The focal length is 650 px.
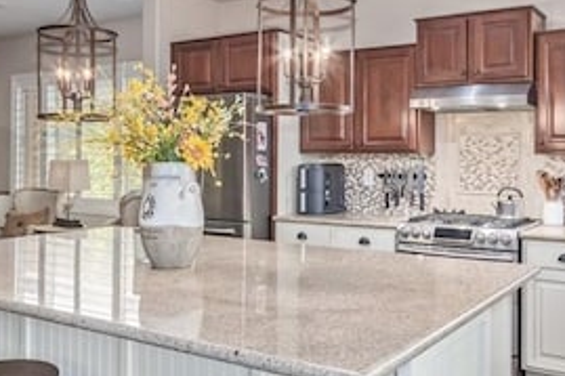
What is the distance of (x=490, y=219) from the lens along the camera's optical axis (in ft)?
13.5

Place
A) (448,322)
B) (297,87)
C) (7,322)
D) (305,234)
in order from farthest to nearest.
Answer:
1. (305,234)
2. (7,322)
3. (297,87)
4. (448,322)

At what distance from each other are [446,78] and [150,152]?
252 cm

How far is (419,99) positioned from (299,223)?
4.02 ft

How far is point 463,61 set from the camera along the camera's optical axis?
4.17m

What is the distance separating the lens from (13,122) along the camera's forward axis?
7872mm

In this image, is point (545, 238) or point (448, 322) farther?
point (545, 238)

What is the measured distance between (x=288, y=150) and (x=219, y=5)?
63.3 inches

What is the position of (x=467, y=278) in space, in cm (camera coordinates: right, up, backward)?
(62, -30, -216)

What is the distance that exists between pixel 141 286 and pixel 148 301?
0.21 meters

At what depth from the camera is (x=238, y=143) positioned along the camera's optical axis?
4870mm

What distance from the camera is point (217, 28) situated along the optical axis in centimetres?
576

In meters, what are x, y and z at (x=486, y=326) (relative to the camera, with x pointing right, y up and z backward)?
(0.66, -0.44, -2.08)

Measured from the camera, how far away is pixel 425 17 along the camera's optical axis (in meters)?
4.48

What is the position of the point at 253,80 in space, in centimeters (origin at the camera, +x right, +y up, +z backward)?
(-22, 84, -499)

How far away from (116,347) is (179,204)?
523 millimetres

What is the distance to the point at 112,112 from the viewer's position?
96.4 inches

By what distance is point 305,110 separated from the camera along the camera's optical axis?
6.57ft

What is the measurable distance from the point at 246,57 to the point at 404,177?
152 centimetres

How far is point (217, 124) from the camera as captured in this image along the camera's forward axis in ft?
7.94

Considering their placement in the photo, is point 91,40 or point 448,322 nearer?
point 448,322

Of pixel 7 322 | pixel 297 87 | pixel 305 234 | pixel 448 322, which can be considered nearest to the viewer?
pixel 448 322

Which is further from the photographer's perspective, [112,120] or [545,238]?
[545,238]
